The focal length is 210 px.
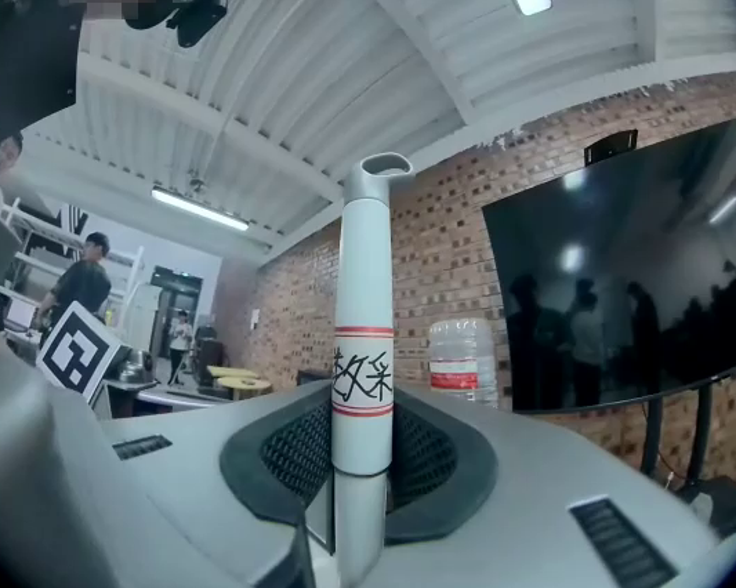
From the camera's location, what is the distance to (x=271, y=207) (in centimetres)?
258.1

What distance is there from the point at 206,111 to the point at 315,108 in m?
0.933

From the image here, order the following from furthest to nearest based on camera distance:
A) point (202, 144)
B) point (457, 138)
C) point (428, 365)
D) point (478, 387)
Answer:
point (202, 144), point (457, 138), point (428, 365), point (478, 387)

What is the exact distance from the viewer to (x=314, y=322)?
1987 millimetres

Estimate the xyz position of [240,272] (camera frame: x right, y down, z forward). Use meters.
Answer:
(-2.907, -0.441, 4.326)

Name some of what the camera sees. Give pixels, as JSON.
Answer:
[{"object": "broom handle", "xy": [362, 336]}]

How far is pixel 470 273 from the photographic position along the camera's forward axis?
42.80 inches

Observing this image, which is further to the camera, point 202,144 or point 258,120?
point 202,144

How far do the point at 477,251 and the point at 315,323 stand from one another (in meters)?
1.510

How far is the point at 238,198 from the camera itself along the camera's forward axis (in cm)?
235.6

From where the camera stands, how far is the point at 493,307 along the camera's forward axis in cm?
97.3

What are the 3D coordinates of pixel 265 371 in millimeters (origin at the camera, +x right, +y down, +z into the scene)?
(-1314, 1035, 2509)

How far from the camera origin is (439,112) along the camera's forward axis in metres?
1.299

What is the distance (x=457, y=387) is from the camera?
0.679 metres

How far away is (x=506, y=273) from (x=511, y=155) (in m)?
0.970

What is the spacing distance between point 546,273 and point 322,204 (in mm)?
2485

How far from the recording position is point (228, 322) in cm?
428.2

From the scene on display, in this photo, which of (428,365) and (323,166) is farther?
(323,166)
